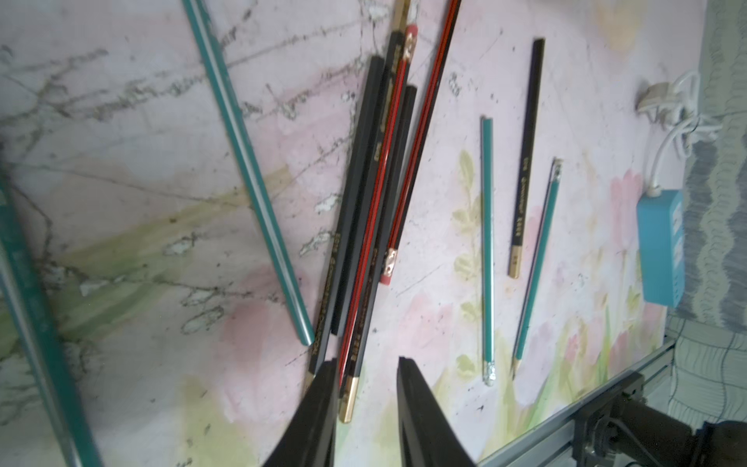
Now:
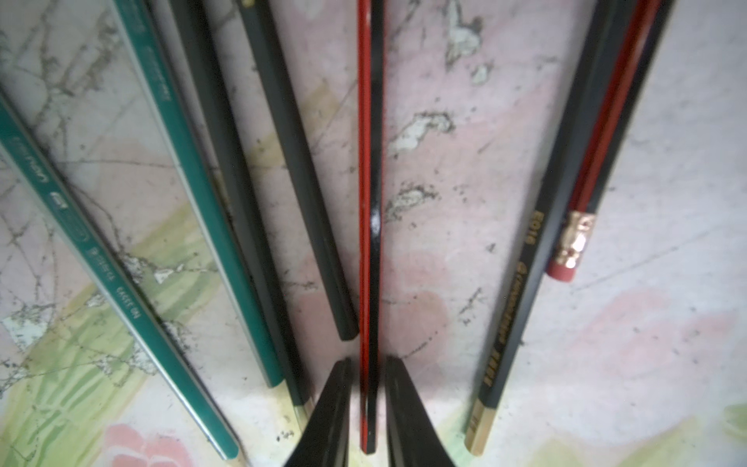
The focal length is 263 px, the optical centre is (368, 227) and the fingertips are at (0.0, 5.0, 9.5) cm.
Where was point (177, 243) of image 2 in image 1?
[128, 254]
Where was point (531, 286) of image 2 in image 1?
[373, 289]
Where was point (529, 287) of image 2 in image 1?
[372, 290]
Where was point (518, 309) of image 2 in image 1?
[368, 304]
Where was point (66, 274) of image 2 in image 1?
out of view
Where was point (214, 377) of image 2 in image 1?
[110, 408]
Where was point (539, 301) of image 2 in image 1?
[379, 299]
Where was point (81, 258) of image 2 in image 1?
[6, 259]
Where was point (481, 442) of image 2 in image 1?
[351, 411]
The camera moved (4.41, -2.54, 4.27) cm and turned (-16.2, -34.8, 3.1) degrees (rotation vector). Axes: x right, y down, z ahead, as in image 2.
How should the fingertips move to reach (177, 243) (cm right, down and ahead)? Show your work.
Same point in image 1: (128, 254)
Lens distortion: small
Without the rotation = (128, 254) rotated by (16.2, 34.8, -3.1) degrees = (332, 186)
Disparity in x = 332 − 177 = 155 px
Pixels from centre = 332 − 368 = -36 px
Depth = (focal length × move right − pixels from centre × move ahead) / disparity = (263 × 4.41 − (-36) × 4.27) / 155 = (1159.83 − (-153.72)) / 155 = 1313.55 / 155 = 8.5 cm
Right of the camera = (x − centre x) × depth / focal length = (177 − 368) × 8.5 / 263 = -6.2 cm
Down from the camera = (y − centre y) × depth / focal length = (243 − 227) × 8.5 / 263 = 0.5 cm
From the fingertips = (right, down, depth) − fingertips = (-6.2, 0.5, 8.5) − (0.0, 5.0, 9.5) = (-6.2, -4.5, -1.0) cm
Would the fingertips close on that exact spot? no
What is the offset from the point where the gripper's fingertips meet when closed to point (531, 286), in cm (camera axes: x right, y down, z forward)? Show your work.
Same point in image 1: (373, 289)
Lens distortion: small
Without the rotation = (373, 289) rotated by (16.2, 34.8, -3.1) degrees = (559, 211)
Disparity in y = 211 − 286 = -75 px
Pixels from centre = 211 − 227 = -16 px
Depth = (focal length × move down − pixels from centre × move ahead) / disparity = (263 × (-2.54) − (-16) × 4.27) / (-75) = (-668.02 − (-68.32)) / (-75) = -599.7 / (-75) = 8.0 cm
Right of the camera = (x − centre x) × depth / focal length = (531 − 368) × 8.0 / 263 = 5.0 cm
Down from the camera = (y − centre y) × depth / focal length = (286 − 227) × 8.0 / 263 = 1.8 cm
From the fingertips = (right, down, depth) − fingertips = (5.0, 1.8, 8.0) − (0.0, 5.0, 9.5) = (5.0, -3.2, -1.5) cm
Would the fingertips close on that exact spot? no
